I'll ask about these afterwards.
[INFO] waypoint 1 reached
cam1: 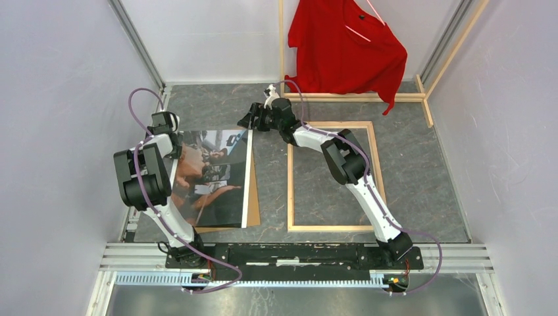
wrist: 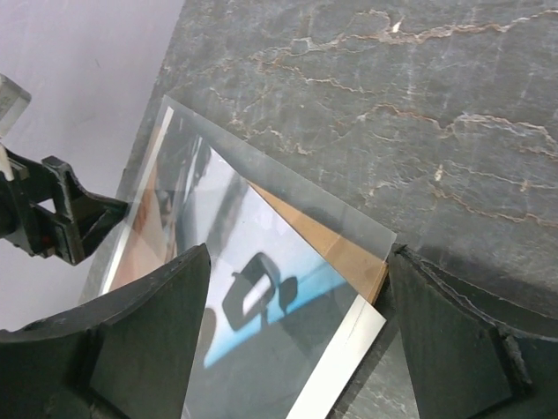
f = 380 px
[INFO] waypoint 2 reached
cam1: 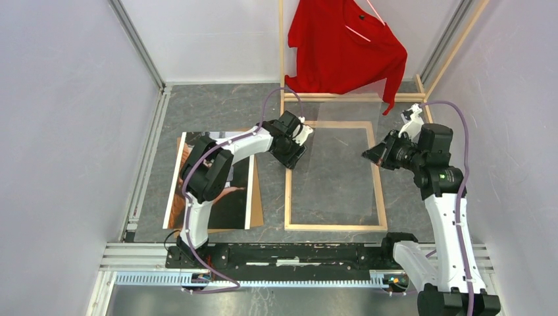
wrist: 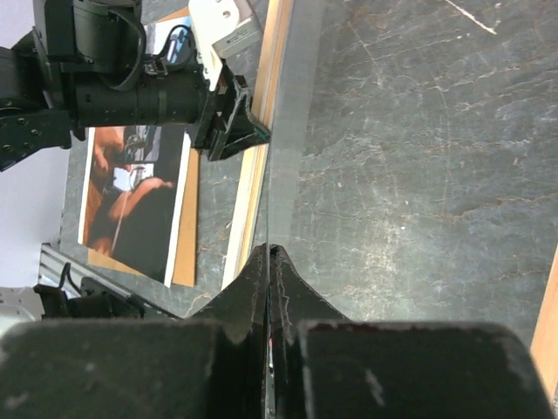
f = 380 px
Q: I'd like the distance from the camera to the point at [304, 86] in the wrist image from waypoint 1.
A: 22.5 centimeters
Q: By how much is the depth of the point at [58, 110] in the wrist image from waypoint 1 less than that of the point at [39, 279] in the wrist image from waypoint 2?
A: 37.2 centimeters
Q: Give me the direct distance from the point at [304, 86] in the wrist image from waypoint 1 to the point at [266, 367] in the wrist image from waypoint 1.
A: 16.1 centimeters
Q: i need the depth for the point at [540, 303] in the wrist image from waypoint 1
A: 11.4 centimeters
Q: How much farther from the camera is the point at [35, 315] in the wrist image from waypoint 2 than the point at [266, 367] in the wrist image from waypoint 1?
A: 31.3 centimeters
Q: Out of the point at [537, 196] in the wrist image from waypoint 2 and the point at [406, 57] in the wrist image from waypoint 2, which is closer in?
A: the point at [537, 196] in the wrist image from waypoint 2
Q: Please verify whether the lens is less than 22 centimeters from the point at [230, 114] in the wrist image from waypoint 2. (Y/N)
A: N
